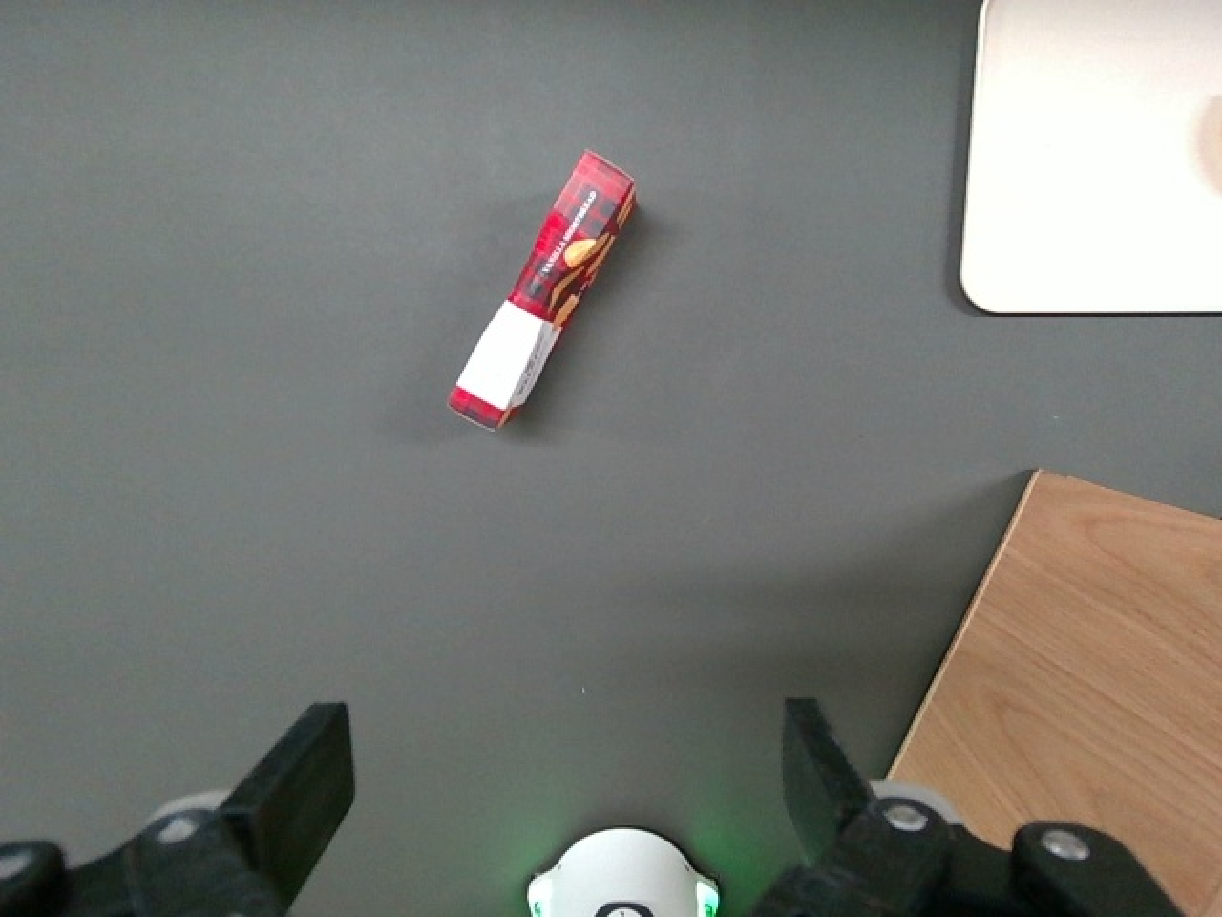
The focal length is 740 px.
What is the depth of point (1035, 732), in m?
0.544
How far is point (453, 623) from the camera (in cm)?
68.8
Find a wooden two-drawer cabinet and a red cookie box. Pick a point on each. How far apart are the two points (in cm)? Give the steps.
Wooden two-drawer cabinet: at (1091, 667), depth: about 51.6 cm
Red cookie box: at (545, 289), depth: about 53.4 cm
Difference across the image: about 46.9 cm
Depth difference = 53.4 - 51.6 = 1.8 cm
Straight-line distance = sqrt(difference across the image^2 + depth difference^2) = sqrt(46.9^2 + 1.8^2) = 46.9 cm
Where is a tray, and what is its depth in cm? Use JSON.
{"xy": [1098, 172], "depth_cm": 61.2}
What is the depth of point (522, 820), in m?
0.723
